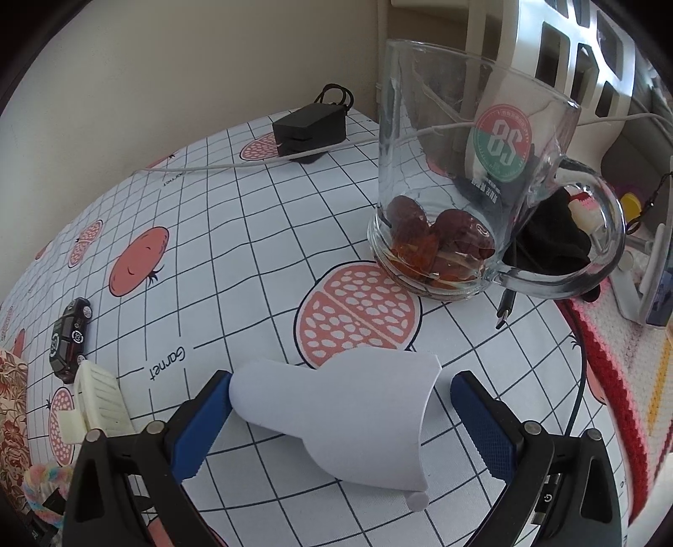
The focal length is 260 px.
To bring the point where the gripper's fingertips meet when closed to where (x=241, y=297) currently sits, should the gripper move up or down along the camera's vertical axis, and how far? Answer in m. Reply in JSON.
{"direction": "up", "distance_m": 0.036}

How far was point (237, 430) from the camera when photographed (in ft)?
0.35

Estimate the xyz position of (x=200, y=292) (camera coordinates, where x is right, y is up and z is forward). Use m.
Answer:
(-0.088, 0.003, 0.145)

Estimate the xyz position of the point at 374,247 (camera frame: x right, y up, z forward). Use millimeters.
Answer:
(19, 28, 145)

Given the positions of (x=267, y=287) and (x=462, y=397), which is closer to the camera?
(x=462, y=397)

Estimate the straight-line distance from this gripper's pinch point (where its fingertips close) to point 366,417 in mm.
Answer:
44

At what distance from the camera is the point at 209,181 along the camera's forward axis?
20.8 centimetres

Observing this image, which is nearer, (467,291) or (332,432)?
(332,432)

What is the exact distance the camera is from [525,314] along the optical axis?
129 millimetres

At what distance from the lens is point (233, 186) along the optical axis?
199 millimetres

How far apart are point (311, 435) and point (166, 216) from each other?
0.716 ft

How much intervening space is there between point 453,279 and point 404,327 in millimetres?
35

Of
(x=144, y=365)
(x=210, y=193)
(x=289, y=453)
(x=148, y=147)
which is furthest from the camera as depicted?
(x=148, y=147)

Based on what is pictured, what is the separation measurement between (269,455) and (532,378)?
0.467 feet

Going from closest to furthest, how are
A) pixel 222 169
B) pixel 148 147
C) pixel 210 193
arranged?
1. pixel 210 193
2. pixel 222 169
3. pixel 148 147

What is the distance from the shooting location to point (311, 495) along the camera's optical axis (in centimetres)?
9.0

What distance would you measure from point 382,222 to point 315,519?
0.15 meters

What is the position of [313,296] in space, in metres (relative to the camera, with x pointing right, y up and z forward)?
(-0.015, 0.000, 0.141)

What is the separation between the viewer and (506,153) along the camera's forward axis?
6.1 centimetres

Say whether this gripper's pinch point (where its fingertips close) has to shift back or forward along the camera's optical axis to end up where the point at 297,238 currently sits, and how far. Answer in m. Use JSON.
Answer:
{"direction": "forward", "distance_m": 0.033}

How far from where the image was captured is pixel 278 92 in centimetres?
30.0

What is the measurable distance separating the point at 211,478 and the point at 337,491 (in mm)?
62

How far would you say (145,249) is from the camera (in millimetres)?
170

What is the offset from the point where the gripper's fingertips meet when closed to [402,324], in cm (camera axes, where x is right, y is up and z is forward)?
(3.1, 2.3, 0.2)

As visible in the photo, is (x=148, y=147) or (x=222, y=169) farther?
(x=148, y=147)

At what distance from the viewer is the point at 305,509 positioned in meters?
0.09

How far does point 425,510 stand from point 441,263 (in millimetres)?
119
